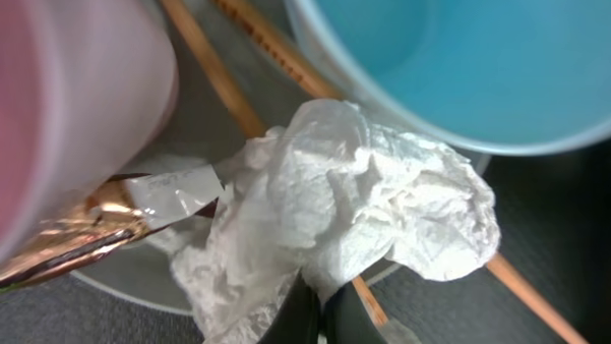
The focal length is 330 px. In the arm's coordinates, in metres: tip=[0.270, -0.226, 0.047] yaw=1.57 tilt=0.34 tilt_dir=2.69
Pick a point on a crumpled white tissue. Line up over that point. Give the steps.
Crumpled white tissue: at (346, 202)
Going straight down, the gripper lands at: (306, 220)
Offset right in the picture ≈ 0.006 m
Offset up in the picture ≈ 0.024 m
Picture right, in the arm's axes = (cos(yaw), sin(yaw)) = (cos(1.57), sin(1.57)) = (0.001, 1.000)
Picture up, in the arm's axes = (-sin(yaw), cos(yaw)) = (-1.000, 0.001)
Move = offset right * picture right + offset up * picture up = 0.006 * (0.001, 1.000) + 0.024 * (-1.000, 0.001) = (-0.024, 0.006) m
Goal = tip + move = (0.270, -0.226) + (-0.024, 0.006) = (0.246, -0.220) m
Distance to move = sqrt((-0.024)^2 + 0.006^2) = 0.025 m
Lined up already (within 0.02 m)? 0.025 >= 0.02, so no
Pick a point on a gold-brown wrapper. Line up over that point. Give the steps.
Gold-brown wrapper: at (71, 231)
Going straight down, the gripper lands at: (306, 220)
Offset right in the picture ≈ -0.069 m
Offset up in the picture ≈ 0.015 m (measured in the arm's xy plane; from this camera angle, the point appears below the landing spot)
Picture right, in the arm's axes = (cos(yaw), sin(yaw)) = (cos(1.57), sin(1.57)) = (0.001, 1.000)
Picture up, in the arm's axes = (-sin(yaw), cos(yaw)) = (-1.000, 0.001)
Move = offset right * picture right + offset up * picture up = -0.069 * (0.001, 1.000) + 0.015 * (-1.000, 0.001) = (-0.015, -0.069) m
Goal = tip + move = (0.270, -0.226) + (-0.015, -0.069) = (0.255, -0.295) m
Distance to move = sqrt((-0.015)^2 + (-0.069)^2) = 0.071 m
Lined up already (within 0.02 m)? 0.071 >= 0.02, so no
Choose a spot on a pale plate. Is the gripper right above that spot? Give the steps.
Pale plate: at (121, 282)
Going straight down, the gripper lands at: (306, 220)
Offset right in the picture ≈ -0.078 m
Offset up in the picture ≈ -0.024 m
Picture right, in the arm's axes = (cos(yaw), sin(yaw)) = (cos(1.57), sin(1.57)) = (0.001, 1.000)
Picture up, in the arm's axes = (-sin(yaw), cos(yaw)) = (-1.000, 0.001)
Move = offset right * picture right + offset up * picture up = -0.078 * (0.001, 1.000) + (-0.024) * (-1.000, 0.001) = (0.024, -0.078) m
Goal = tip + move = (0.270, -0.226) + (0.024, -0.078) = (0.294, -0.304) m
Distance to move = sqrt(0.024^2 + (-0.078)^2) = 0.082 m
Lined up (within 0.02 m)? 0.082 >= 0.02, so no
